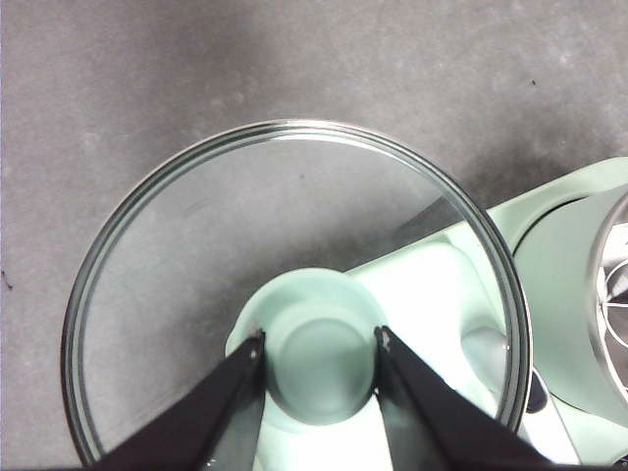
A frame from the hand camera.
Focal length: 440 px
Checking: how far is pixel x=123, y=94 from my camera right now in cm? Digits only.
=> 35.7
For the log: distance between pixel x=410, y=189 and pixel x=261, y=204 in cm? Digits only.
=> 12.6
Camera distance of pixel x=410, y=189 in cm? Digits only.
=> 37.6
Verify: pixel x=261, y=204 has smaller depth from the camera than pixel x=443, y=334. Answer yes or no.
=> No
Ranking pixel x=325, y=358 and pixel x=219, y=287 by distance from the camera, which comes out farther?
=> pixel x=219, y=287
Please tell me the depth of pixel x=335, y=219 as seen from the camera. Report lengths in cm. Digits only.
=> 36.7
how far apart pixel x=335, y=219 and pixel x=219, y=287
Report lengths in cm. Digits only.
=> 10.7
